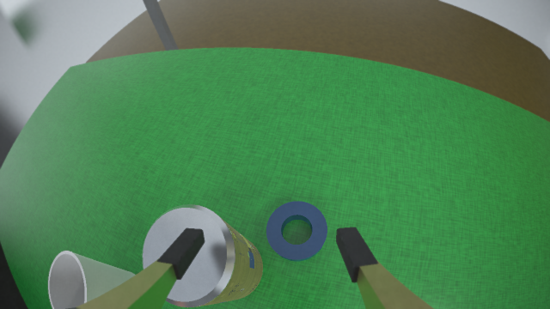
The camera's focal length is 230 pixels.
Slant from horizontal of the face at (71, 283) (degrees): 88
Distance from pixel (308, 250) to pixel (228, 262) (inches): 4.2
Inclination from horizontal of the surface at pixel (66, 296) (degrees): 88
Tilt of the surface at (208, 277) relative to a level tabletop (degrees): 0
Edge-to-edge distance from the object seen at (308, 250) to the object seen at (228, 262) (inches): 0.6
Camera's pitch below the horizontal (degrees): 57
